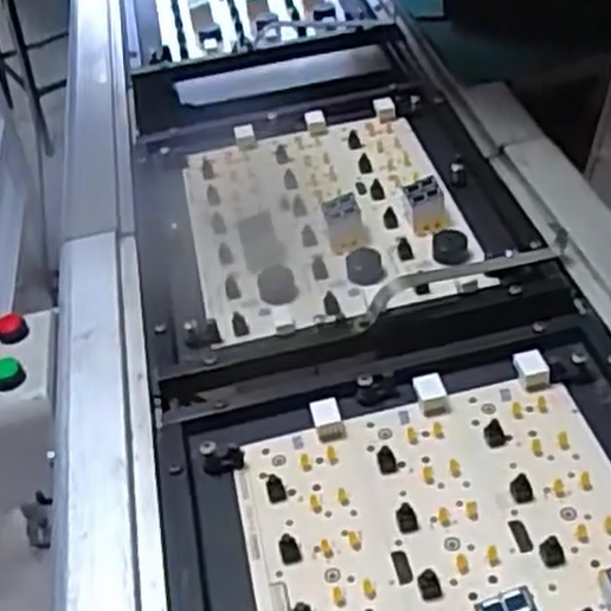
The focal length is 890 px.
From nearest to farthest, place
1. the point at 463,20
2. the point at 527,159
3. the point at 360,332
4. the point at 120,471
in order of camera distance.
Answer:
the point at 120,471 < the point at 360,332 < the point at 527,159 < the point at 463,20

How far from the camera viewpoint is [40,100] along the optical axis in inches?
87.53

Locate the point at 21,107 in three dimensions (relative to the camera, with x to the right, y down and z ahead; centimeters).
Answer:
(-70.5, -49.3, 227.4)

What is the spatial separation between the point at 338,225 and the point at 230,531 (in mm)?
223

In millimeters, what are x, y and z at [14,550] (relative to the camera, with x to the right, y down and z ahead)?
(-435, 369, 1340)

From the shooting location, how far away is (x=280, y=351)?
0.479m

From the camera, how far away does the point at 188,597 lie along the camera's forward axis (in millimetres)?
365

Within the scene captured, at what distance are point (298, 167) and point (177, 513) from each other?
0.979 ft

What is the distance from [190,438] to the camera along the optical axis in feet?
1.418

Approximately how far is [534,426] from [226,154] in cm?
32.6

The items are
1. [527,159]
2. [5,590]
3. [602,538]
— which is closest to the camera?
[602,538]

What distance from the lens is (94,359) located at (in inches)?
18.86

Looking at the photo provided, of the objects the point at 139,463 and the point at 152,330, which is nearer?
the point at 139,463

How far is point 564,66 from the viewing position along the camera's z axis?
67.7 centimetres

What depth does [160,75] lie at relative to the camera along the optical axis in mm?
762

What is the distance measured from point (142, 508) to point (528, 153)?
0.352 meters

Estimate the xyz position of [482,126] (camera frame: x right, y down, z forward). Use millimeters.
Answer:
(124, -125, 618)

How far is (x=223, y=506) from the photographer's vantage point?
40.8 centimetres

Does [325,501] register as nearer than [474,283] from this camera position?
Yes

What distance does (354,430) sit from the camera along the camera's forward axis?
42.6 centimetres

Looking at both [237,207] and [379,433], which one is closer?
[379,433]

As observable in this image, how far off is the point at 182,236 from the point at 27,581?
928mm

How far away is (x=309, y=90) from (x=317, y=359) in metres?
0.464
